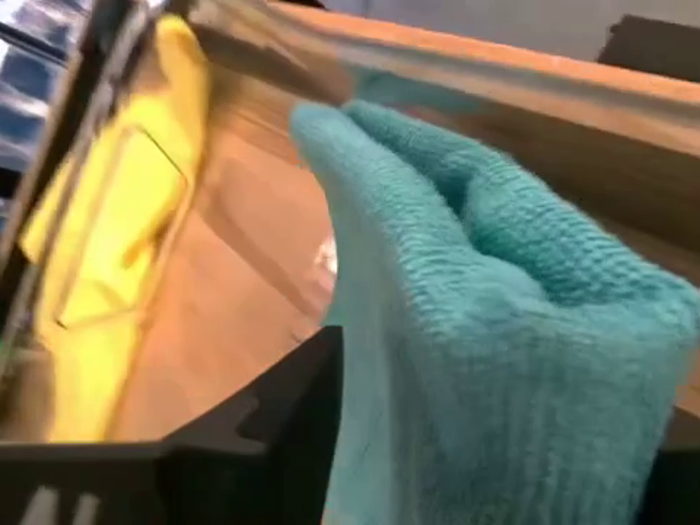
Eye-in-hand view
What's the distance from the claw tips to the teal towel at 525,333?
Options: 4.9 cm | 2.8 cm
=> 4.9 cm
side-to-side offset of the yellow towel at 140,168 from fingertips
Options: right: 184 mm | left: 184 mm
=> left: 184 mm
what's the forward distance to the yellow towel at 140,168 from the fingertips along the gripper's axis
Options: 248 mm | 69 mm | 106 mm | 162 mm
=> 248 mm
